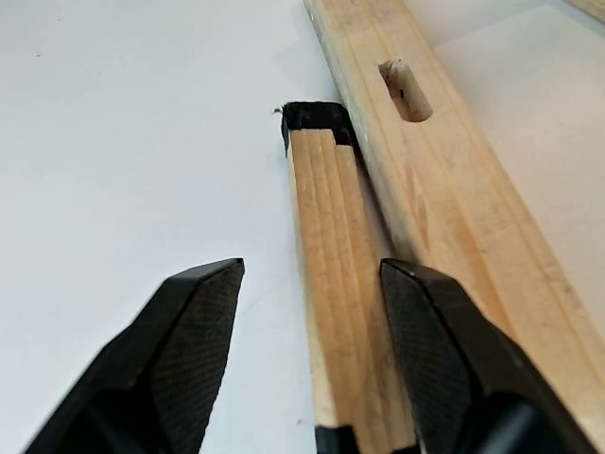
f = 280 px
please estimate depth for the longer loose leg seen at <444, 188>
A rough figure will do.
Roughly 4 in from the viewpoint.
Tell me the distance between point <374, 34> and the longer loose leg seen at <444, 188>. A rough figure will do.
Estimated: 3 in.
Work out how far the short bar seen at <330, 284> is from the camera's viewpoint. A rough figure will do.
The camera is 4 in from the short bar seen at <330, 284>.
